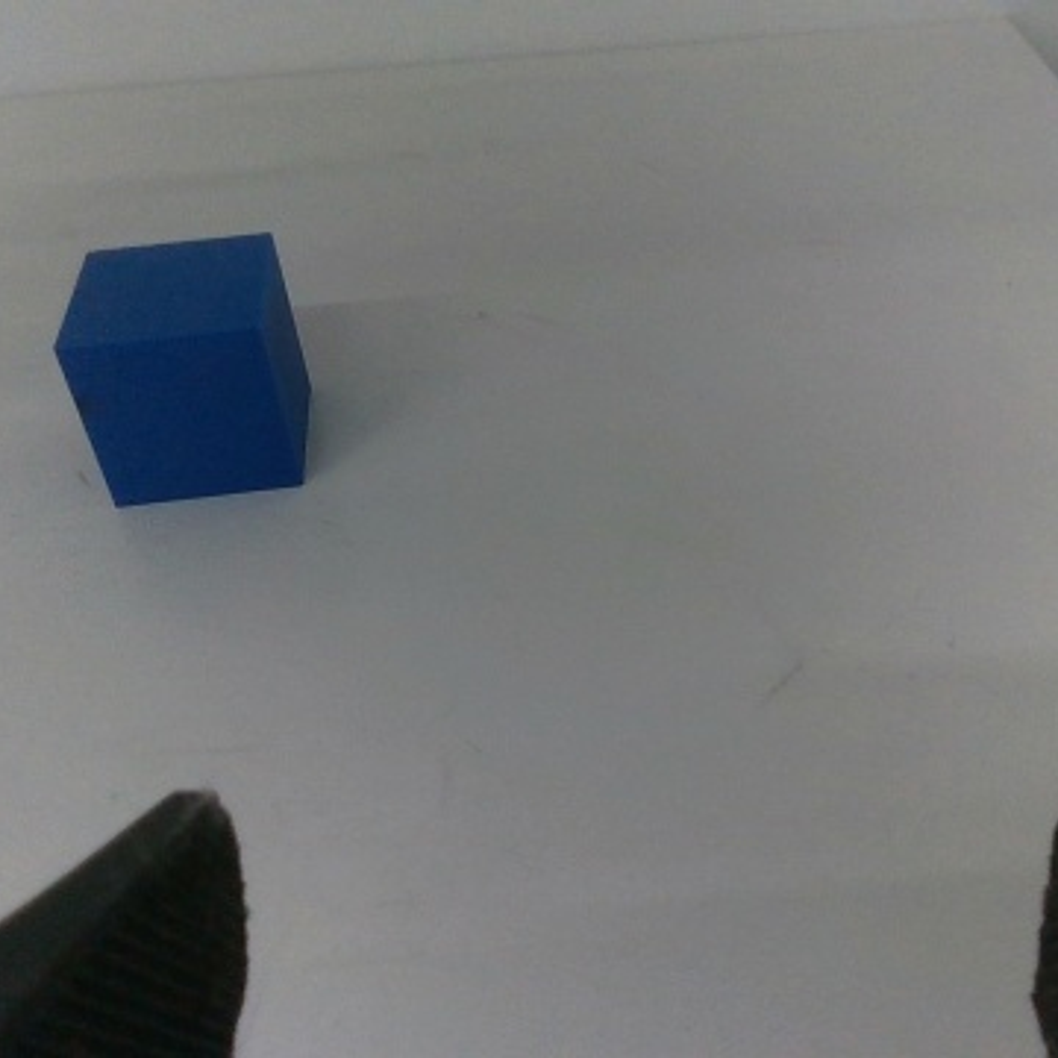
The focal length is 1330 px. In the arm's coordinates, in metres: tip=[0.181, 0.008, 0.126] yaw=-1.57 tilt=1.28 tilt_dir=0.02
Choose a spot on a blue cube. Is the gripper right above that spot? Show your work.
Blue cube: at (174, 348)
Going straight down, the gripper lands: below the picture
Gap right in the picture ≈ -0.115 m
Gap up in the picture ≈ 0.221 m
Picture right, in the arm's axes = (cos(yaw), sin(yaw)) = (cos(-1.57), sin(-1.57)) = (0.001, -1.000)
Picture up, in the arm's axes = (-sin(yaw), cos(yaw)) = (1.000, 0.001)
Move = gap right × picture right + gap up × picture up = -0.115 × (0.001, -1.000) + 0.221 × (1.000, 0.001) = (0.221, 0.115) m
Target = tip + move = (0.181, 0.008) + (0.221, 0.115) = (0.402, 0.123) m
Length of the move = √(0.221² + 0.115²) = 0.249 m
Lined up (within 0.02 m)? 0.249 ≥ 0.02, so no
